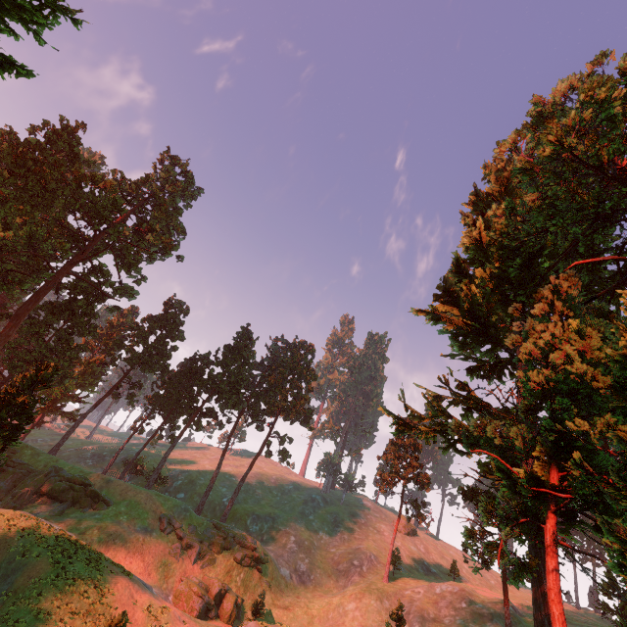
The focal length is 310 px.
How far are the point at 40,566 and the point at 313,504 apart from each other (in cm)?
5150

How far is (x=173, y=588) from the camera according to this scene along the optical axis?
3375 cm

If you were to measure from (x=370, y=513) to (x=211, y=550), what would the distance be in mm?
43200

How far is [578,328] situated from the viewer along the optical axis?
20531mm

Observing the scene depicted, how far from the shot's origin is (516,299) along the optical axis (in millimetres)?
30141

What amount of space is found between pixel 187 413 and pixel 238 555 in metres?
22.6

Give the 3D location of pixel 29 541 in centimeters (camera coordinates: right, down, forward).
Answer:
(-2239, 1798, 2475)

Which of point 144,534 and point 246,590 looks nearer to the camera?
point 144,534

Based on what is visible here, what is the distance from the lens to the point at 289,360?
213 feet

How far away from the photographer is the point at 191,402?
5466cm

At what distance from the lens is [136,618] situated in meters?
24.1

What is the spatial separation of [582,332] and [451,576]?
183 ft

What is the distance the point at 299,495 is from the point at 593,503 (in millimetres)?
61230

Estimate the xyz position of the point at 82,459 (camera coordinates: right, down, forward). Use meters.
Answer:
(-42.91, 27.24, 58.31)

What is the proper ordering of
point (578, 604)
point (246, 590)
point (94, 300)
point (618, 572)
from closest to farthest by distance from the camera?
point (618, 572)
point (246, 590)
point (94, 300)
point (578, 604)

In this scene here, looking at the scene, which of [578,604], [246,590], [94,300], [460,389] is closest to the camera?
[460,389]

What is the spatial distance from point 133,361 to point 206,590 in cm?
3223

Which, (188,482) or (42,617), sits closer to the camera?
(42,617)

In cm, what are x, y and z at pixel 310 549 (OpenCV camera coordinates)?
(-56, 3840, 5109)

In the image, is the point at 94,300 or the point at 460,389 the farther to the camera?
the point at 94,300

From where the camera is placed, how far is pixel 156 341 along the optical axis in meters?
54.8

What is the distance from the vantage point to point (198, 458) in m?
78.1

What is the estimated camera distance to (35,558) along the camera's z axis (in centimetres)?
2394
